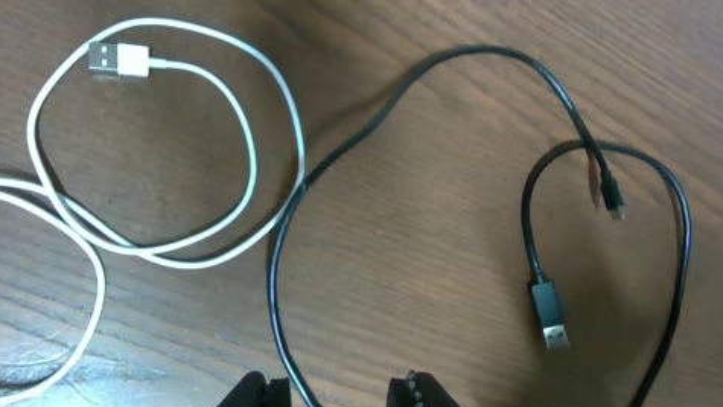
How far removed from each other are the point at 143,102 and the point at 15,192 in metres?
0.068

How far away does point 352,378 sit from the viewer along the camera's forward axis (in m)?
0.257

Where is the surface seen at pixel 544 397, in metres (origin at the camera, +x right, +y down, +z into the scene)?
(0.111, 0.118, 0.300)

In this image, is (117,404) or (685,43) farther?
(685,43)

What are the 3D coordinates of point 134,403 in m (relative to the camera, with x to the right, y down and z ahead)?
(-0.104, 0.092, 0.218)

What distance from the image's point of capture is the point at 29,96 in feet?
0.705

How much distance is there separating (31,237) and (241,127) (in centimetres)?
10.7

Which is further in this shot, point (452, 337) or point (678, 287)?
point (678, 287)

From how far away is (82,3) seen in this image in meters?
0.227

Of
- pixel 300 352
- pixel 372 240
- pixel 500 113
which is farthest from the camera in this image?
pixel 500 113

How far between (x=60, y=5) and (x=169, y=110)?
0.217 feet

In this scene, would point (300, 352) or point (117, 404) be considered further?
point (300, 352)

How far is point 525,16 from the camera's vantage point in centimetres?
32.1

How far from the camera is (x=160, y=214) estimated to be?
0.756ft

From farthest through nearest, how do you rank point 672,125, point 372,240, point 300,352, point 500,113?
1. point 672,125
2. point 500,113
3. point 372,240
4. point 300,352

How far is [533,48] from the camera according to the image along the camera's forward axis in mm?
321

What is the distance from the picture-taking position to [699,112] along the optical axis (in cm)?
37.1

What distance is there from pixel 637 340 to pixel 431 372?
15.5cm

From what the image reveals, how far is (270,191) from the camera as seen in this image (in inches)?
9.86

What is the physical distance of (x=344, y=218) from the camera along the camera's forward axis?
0.264m

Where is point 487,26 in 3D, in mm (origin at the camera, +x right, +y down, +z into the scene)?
(76, -107, 309)

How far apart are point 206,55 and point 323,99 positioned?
63 mm

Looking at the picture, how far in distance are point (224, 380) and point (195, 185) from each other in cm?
9.6
